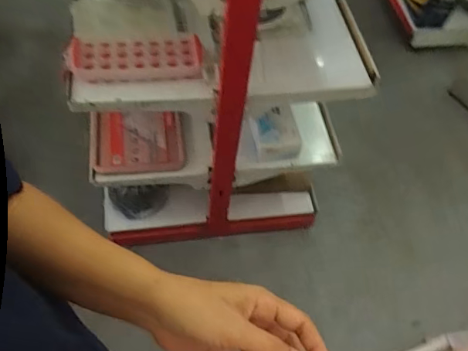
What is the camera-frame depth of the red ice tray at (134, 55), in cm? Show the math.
Edge pixels: (65, 61), (202, 58)
True size across the view ≈ 29.8 cm
Size in pixels = √((202 - 65)² + (61 - 58)²) = 137 px
Focal length ≈ 450 px
Distance = focal length · true size / size in pixels = 450 · 29.8 / 137 = 97.9 cm
